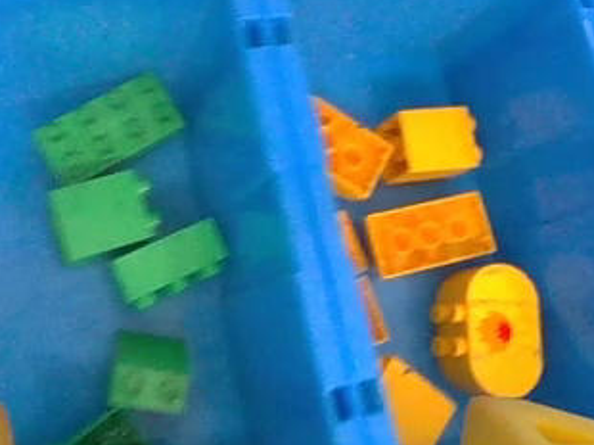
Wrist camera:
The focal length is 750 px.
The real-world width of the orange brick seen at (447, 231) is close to 31mm.
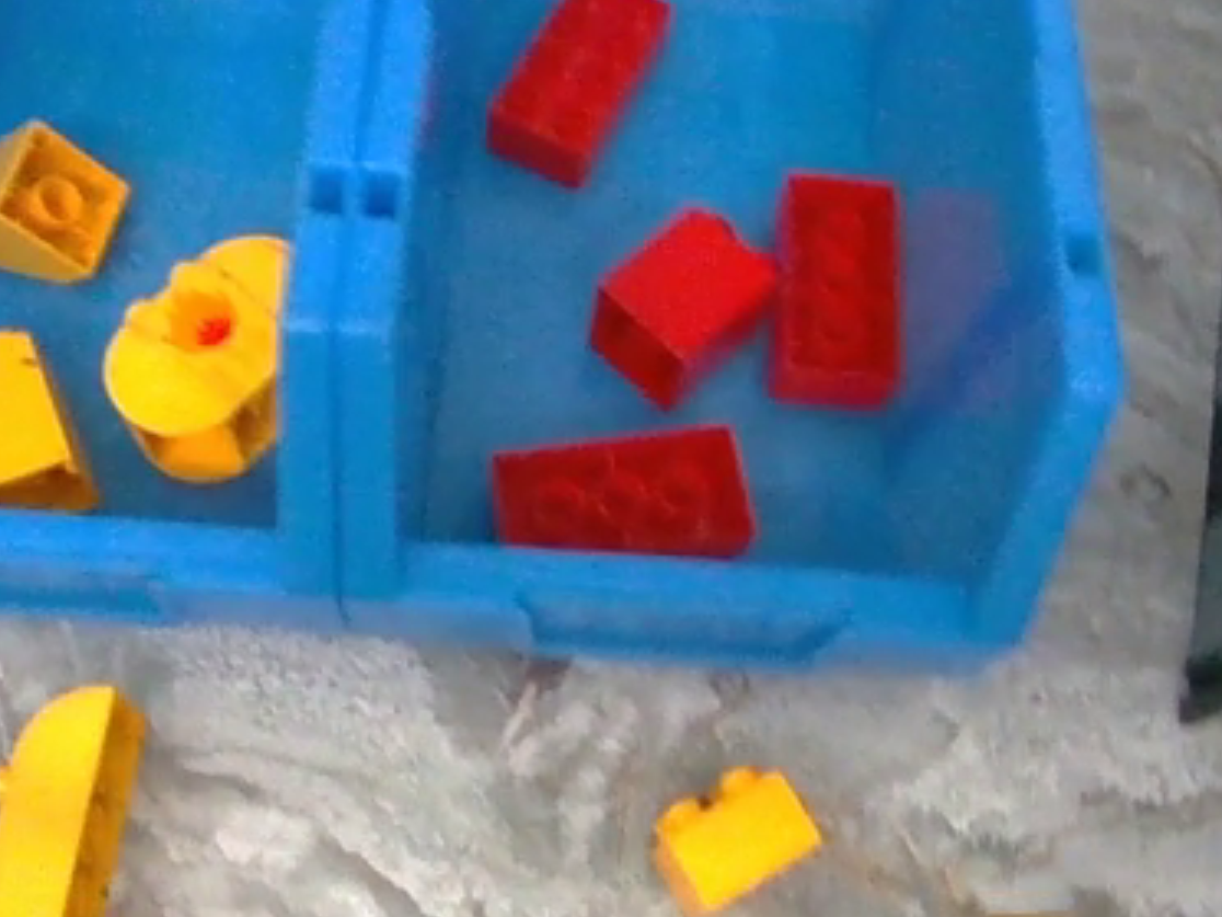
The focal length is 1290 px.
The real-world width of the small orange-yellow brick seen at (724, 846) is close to 22mm.
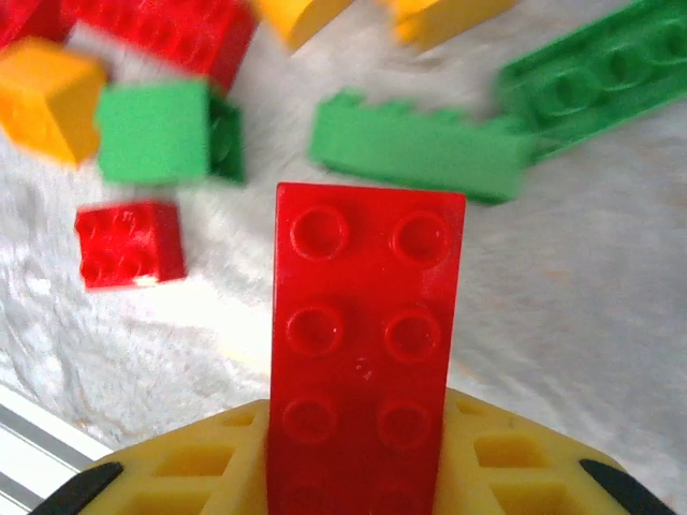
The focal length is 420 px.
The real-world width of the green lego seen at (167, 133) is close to 32mm.
